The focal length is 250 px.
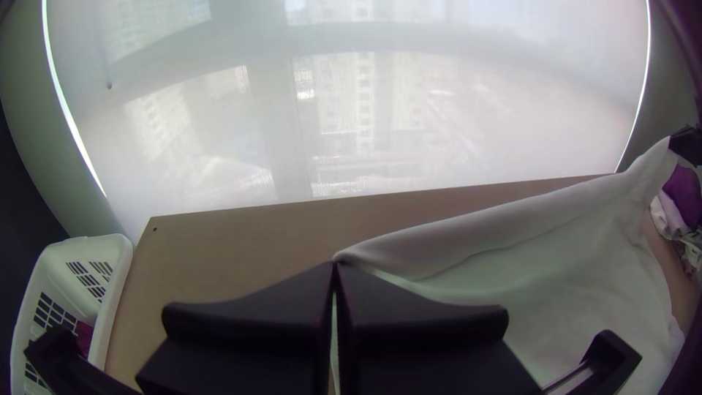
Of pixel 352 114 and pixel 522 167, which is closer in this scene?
pixel 352 114

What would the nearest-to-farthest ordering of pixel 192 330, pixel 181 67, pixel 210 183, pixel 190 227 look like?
pixel 192 330 < pixel 190 227 < pixel 181 67 < pixel 210 183

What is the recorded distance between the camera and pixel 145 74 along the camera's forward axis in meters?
0.339

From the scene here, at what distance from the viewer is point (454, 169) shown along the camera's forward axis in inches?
21.93

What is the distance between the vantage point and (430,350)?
0.129ft

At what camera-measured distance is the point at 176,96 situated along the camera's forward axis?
385 millimetres

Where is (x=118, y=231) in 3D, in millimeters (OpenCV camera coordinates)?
(-725, 98, 615)

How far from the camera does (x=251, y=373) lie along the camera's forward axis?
3.4 cm

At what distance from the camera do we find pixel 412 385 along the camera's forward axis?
1.26 inches

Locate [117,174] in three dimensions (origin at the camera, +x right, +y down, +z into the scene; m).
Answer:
(-0.570, -0.074, 0.480)

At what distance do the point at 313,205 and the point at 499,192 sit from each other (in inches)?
9.83

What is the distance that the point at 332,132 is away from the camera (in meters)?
0.478

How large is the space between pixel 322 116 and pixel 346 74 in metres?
0.093

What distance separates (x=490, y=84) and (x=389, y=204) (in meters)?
0.386

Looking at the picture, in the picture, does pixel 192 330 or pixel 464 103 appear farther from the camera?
pixel 464 103

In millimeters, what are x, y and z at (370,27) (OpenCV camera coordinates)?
(61, -291, 344)

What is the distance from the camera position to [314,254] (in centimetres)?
24.6

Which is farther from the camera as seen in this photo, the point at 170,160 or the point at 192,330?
the point at 170,160

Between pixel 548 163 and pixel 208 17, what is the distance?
3.039 feet

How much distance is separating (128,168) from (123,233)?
11.90 inches

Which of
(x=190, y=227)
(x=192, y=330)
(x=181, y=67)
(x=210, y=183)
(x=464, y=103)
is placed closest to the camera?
(x=192, y=330)

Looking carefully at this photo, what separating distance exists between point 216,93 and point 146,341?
40.8cm

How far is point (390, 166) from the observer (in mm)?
540
